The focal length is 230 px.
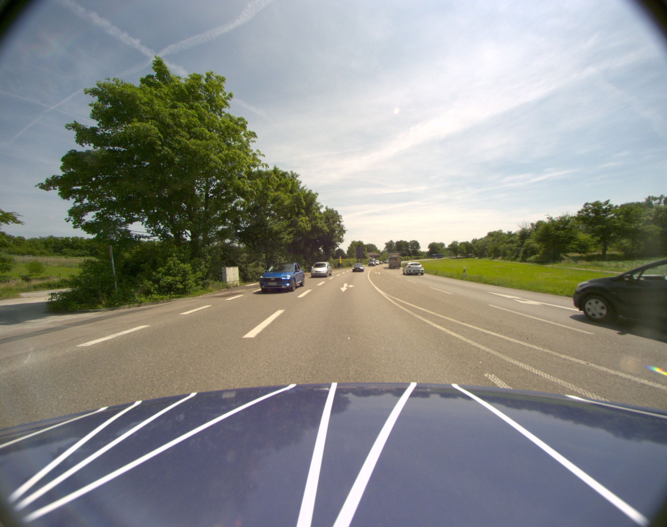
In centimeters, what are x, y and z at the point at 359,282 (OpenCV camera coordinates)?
(203, 131, 1921)

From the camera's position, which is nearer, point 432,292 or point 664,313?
point 664,313

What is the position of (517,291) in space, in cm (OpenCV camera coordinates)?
(918, 130, 1177)

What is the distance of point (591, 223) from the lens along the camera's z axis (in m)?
63.3

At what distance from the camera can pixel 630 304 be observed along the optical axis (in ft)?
15.6

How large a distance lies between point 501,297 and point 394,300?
15.5 ft

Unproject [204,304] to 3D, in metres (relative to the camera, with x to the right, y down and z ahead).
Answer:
(-5.82, 1.71, 10.46)

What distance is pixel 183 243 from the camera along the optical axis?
13.9 m

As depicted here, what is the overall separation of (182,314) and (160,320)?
850 mm

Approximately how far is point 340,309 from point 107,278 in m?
10.8

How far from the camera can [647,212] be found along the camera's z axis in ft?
207

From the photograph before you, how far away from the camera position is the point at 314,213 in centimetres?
2903

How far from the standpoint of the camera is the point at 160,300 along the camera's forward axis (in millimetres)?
11296

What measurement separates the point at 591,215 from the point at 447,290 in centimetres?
8137

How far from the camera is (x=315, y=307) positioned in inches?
353

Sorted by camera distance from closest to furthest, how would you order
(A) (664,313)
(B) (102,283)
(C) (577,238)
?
(A) (664,313) → (B) (102,283) → (C) (577,238)

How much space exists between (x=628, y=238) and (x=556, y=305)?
9550 cm

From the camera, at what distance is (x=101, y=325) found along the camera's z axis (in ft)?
24.5

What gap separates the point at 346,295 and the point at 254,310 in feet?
15.8

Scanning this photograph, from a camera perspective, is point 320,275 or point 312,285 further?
point 320,275

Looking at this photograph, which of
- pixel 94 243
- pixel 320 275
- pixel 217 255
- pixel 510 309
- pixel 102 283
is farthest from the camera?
pixel 320 275

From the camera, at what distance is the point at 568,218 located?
43.4 meters
